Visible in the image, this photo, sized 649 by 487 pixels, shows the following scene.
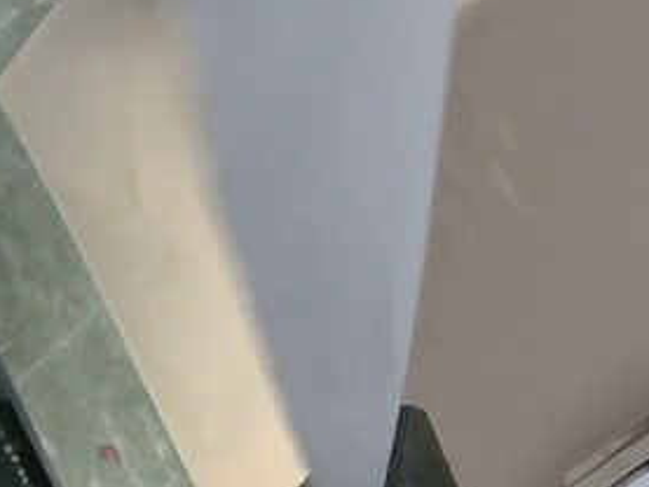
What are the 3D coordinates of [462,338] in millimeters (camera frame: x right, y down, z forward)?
(41, 28, 272)

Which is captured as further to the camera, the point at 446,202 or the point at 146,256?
the point at 146,256

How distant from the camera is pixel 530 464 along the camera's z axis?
25.7 centimetres

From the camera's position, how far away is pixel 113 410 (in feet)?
1.162

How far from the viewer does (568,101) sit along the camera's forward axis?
0.259 metres

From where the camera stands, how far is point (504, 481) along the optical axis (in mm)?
261

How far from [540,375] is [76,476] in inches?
7.79

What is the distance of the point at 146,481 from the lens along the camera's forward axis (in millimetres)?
343

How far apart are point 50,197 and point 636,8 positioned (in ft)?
0.782

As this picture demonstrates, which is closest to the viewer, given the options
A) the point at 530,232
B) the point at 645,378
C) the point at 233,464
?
the point at 645,378

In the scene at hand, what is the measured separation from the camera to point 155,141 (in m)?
0.349

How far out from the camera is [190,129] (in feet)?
1.112

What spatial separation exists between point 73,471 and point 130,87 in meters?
0.149

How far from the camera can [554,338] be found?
0.839ft

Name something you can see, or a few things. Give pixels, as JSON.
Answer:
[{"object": "paper sheet", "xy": [324, 108]}]

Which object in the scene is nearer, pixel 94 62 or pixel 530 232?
pixel 530 232

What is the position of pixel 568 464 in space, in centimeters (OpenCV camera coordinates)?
(6.8, 6.2, 25.1)

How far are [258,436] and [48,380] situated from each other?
0.108 meters
